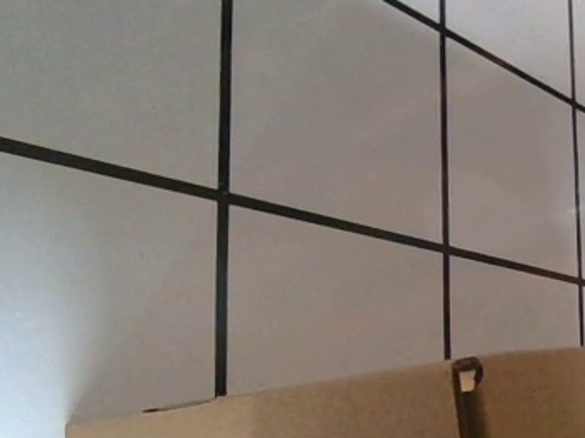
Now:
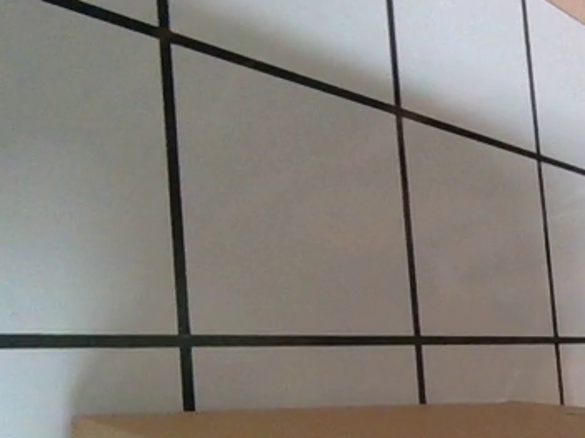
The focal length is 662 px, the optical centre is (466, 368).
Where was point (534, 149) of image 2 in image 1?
[569, 94]
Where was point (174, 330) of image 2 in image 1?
[213, 190]
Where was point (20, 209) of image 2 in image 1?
[76, 41]
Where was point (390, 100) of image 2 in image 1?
[436, 18]
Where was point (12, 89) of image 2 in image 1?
out of view
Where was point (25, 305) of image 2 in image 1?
[73, 134]
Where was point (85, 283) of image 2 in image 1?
[132, 126]
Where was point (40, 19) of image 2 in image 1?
out of view
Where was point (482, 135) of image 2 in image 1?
[521, 73]
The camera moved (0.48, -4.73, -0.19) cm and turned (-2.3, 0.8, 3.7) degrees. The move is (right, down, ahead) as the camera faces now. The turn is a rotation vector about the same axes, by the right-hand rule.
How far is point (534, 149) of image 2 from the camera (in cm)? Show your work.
Same point in image 1: (569, 94)
Lens distortion: small
With the camera's turn undone = (569, 94) rotated by (2.3, -0.8, -3.7) degrees = (542, 57)
Shift in y = 57 - 149 = -92 px
Pixels from centre = 57 - 368 = -311 px
Depth = (focal length * move down - pixels from centre * move ahead) / shift = (662 * (-4.73) - (-311) * (-0.19)) / (-92) = (-3131.26 - 59.09) / (-92) = -3190.35 / (-92) = 34.7 cm
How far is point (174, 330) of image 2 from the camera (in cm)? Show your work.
Same point in image 1: (213, 190)
Lens distortion: small
With the camera's turn undone = (213, 190) rotated by (2.3, -0.8, -3.7) degrees = (187, 177)
Shift in y = 177 - 330 = -153 px
Pixels from centre = 177 - 368 = -191 px
Depth = (focal length * move down - pixels from centre * move ahead) / shift = (662 * (-4.73) - (-191) * (-0.19)) / (-153) = (-3131.26 - 36.29) / (-153) = -3167.55 / (-153) = 20.7 cm
